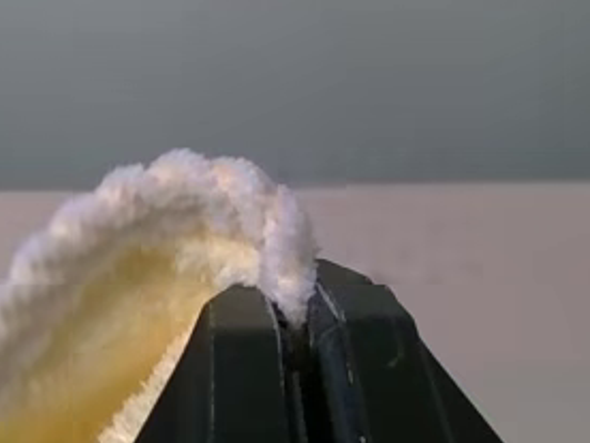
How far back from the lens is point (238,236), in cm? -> approx. 10.0 centimetres
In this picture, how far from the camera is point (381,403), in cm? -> approx. 6.9 centimetres
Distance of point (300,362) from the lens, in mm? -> approx. 84 millimetres
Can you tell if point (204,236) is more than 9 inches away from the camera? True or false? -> false
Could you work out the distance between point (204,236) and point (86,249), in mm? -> approx. 14 millimetres
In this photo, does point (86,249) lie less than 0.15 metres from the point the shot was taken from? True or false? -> true
